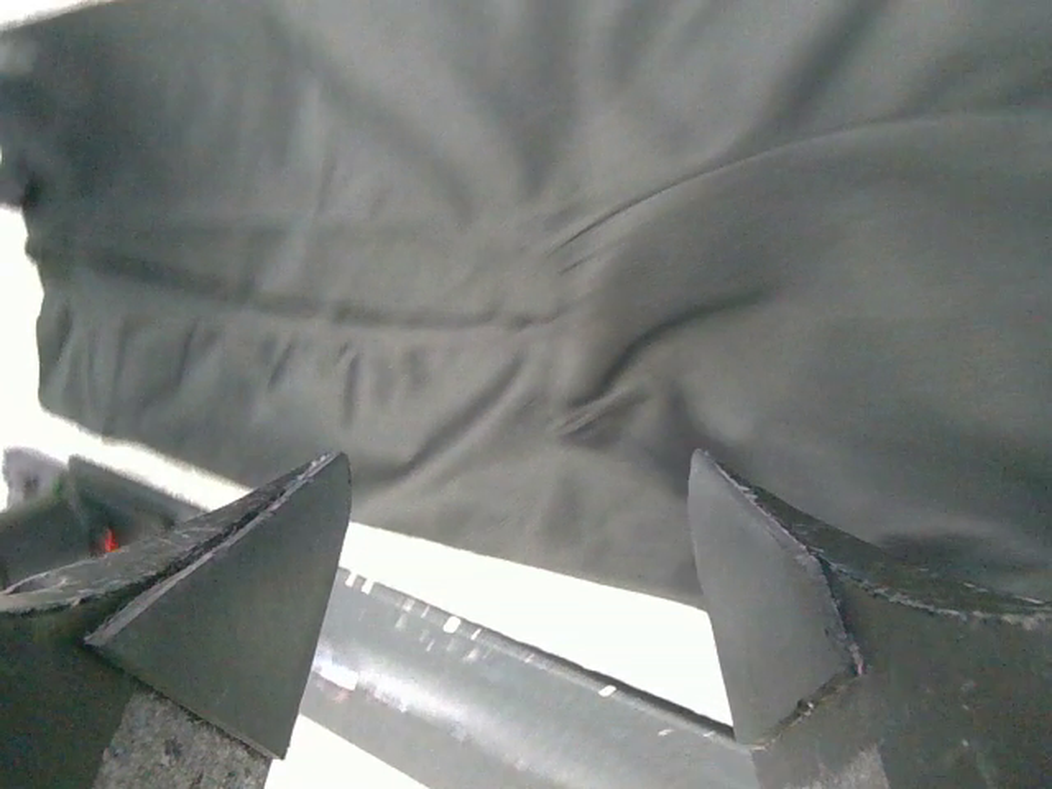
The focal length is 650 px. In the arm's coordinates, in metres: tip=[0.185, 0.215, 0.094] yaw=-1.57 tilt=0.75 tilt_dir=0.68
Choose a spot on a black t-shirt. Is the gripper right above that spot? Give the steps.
Black t-shirt: pixel (576, 247)
Spot straight below the gripper: (651, 380)
Offset right in the picture: about -0.029 m
Offset up in the picture: about 0.042 m
Picture right, in the arm's axes = (cos(yaw), sin(yaw)) = (cos(-1.57), sin(-1.57)) = (0.001, -1.000)
Picture up, in the arm's axes = (-sin(yaw), cos(yaw)) = (1.000, 0.001)
Move = offset right * picture right + offset up * picture up = -0.029 * (0.001, -1.000) + 0.042 * (1.000, 0.001) = (0.042, 0.029) m
Target = tip + move = (0.185, 0.215) + (0.042, 0.029) = (0.227, 0.244) m
Length of the move = sqrt(0.042^2 + 0.029^2) = 0.051 m
Lined up (within 0.02 m)? 0.051 >= 0.02, so no
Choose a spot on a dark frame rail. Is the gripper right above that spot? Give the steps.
Dark frame rail: pixel (495, 659)
Spot straight below the gripper: (651, 380)
Offset right in the picture: about -0.065 m
Offset up in the picture: about -0.142 m
Picture right, in the arm's axes = (cos(yaw), sin(yaw)) = (cos(-1.57), sin(-1.57)) = (0.001, -1.000)
Picture up, in the arm's axes = (-sin(yaw), cos(yaw)) = (1.000, 0.001)
Move = offset right * picture right + offset up * picture up = -0.065 * (0.001, -1.000) + (-0.142) * (1.000, 0.001) = (-0.142, 0.065) m
Target = tip + move = (0.185, 0.215) + (-0.142, 0.065) = (0.043, 0.280) m
Length of the move = sqrt((-0.142)^2 + 0.065^2) = 0.156 m
Lined up (within 0.02 m)? 0.156 >= 0.02, so no
